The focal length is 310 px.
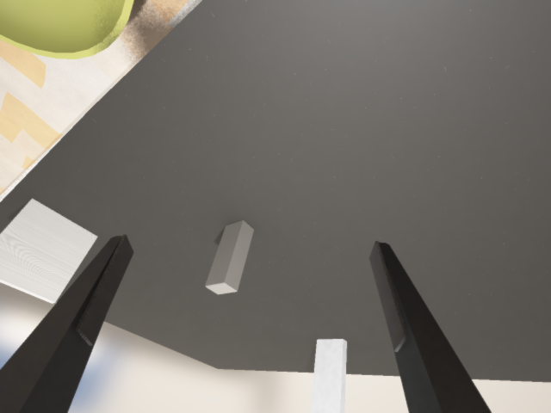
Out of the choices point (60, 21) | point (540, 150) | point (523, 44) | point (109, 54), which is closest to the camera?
point (60, 21)

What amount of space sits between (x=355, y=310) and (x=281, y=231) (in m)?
1.158

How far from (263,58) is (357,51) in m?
0.306

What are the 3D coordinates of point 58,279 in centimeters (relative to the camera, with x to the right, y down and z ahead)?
(-142.6, 47.9, 202.6)

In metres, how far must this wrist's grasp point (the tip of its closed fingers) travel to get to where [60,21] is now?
0.151

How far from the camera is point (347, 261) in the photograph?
6.393 feet

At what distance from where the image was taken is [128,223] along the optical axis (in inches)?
81.25

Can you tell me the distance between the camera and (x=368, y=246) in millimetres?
1775

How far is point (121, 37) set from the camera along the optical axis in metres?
0.170

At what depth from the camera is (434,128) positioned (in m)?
1.124

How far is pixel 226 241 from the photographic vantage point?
1756mm

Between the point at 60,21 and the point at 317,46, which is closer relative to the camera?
the point at 60,21

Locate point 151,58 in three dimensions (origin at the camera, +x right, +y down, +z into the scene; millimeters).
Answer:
(-446, -533, 1110)

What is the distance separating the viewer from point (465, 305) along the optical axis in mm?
2118

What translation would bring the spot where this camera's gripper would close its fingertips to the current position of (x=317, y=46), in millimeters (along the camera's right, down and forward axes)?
(140, -522, 870)

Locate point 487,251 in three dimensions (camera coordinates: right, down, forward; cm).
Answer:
(111.7, 23.8, 161.9)

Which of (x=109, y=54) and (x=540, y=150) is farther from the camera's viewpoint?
(x=540, y=150)

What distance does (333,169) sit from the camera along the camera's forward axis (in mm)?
1368

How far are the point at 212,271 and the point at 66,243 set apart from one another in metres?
1.188

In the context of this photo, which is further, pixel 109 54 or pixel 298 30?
pixel 298 30

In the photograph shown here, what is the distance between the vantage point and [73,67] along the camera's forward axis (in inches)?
7.48

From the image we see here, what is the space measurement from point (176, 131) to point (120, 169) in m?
0.498

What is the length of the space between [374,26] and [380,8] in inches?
1.89

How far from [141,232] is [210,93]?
1.325 metres

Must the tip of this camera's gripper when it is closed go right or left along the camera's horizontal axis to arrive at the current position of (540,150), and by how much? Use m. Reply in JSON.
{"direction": "right", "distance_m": 0.968}

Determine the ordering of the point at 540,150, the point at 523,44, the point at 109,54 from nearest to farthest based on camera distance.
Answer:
the point at 109,54 < the point at 523,44 < the point at 540,150
